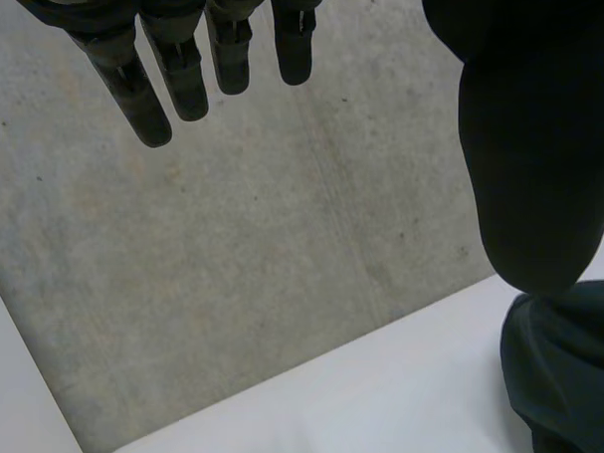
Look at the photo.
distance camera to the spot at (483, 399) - 19.3 inches
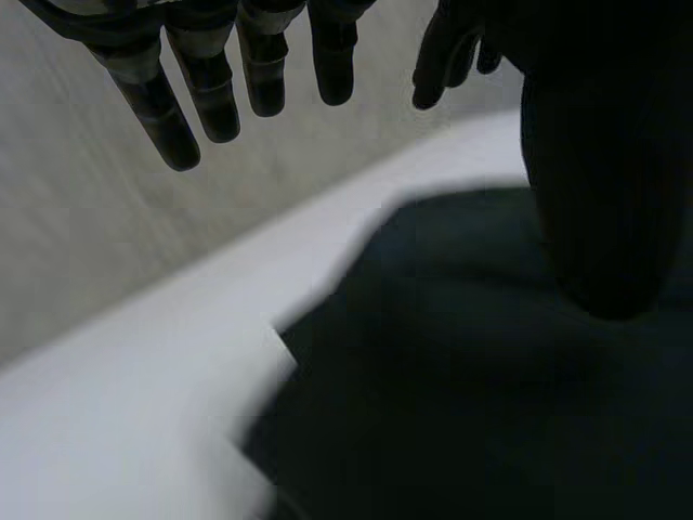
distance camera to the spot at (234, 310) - 18.0 inches
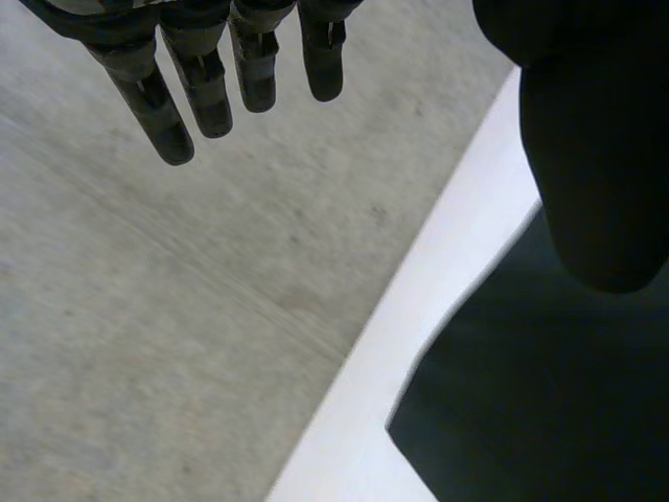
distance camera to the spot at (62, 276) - 18.9 inches
